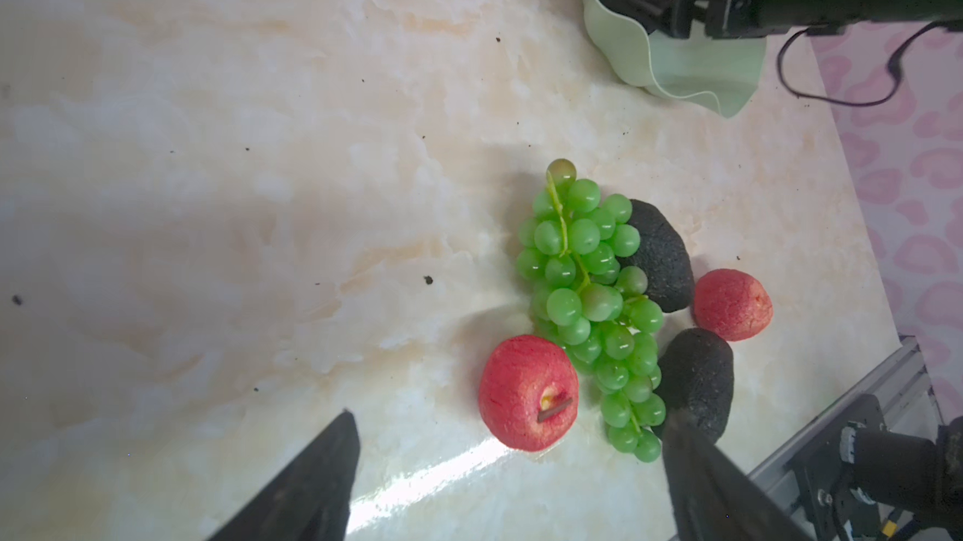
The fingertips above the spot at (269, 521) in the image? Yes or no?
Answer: yes
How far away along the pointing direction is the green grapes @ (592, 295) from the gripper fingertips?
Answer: 100 millimeters
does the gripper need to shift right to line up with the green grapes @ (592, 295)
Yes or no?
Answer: yes
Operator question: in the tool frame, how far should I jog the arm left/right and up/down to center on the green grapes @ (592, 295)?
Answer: 47 millimeters to the right; 34 millimeters down
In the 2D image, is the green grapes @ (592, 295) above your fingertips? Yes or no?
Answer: yes
